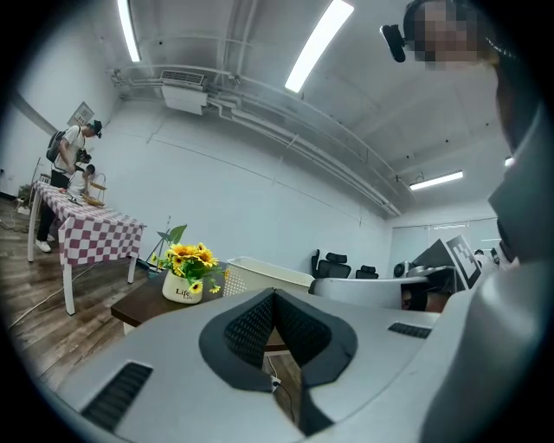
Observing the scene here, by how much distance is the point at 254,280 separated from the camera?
0.39 metres

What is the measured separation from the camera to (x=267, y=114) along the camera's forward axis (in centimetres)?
216.6

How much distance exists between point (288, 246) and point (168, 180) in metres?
2.31

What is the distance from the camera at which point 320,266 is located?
1938 millimetres

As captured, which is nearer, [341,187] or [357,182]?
[357,182]

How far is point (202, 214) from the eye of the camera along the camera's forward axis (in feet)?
6.11

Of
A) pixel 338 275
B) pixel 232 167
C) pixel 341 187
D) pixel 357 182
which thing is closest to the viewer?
pixel 338 275

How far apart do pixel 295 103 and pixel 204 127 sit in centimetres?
175.4

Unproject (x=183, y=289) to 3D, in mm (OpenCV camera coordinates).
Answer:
(-256, 188, 289)

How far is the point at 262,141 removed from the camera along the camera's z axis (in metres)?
2.30

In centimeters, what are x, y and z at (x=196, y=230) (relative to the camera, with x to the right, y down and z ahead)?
(-123.0, 14.6, 181.4)

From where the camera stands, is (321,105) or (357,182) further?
(357,182)

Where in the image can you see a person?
[67, 157]

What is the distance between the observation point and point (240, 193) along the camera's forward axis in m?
2.08

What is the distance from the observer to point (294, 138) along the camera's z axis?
6.165 feet

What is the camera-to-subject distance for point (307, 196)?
8.169ft

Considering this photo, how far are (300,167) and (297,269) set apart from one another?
6.506 ft

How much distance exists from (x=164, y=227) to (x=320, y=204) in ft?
9.23
